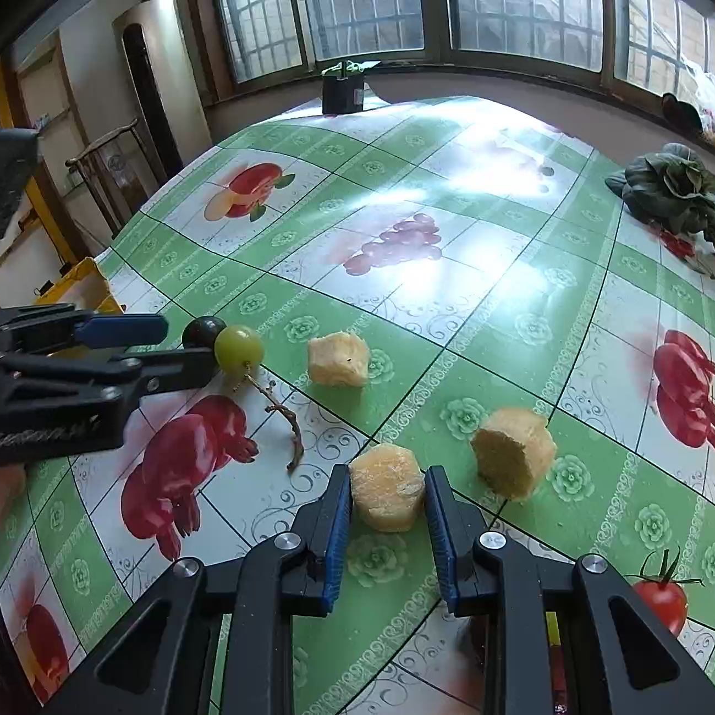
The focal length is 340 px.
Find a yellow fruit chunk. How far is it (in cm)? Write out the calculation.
Location: (386, 487)
Edge pixels: (384, 442), (391, 532)
Size in pixels = sqrt((391 - 384)**2 + (532 - 442)**2) = 90 px
Physical size ~ 3.2 cm
Depth = focal length * physical size / size in pixels = 340 * 3.2 / 90 = 12.1 cm
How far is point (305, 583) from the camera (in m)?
0.07
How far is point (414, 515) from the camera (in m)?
0.11
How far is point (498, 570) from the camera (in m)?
0.07
